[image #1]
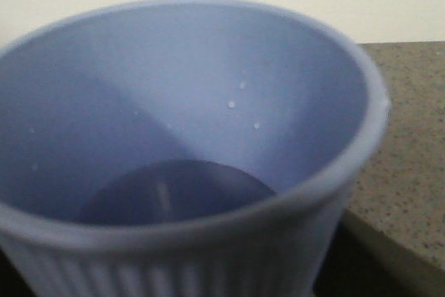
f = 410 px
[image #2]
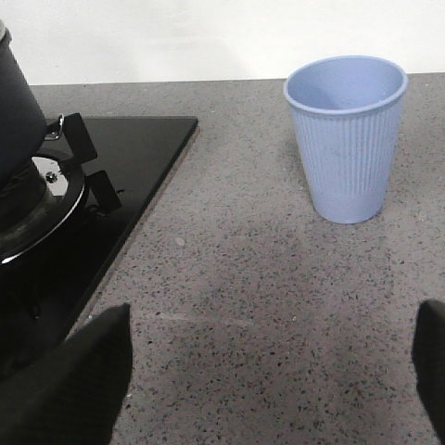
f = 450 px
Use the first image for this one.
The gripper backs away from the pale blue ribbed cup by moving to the right.
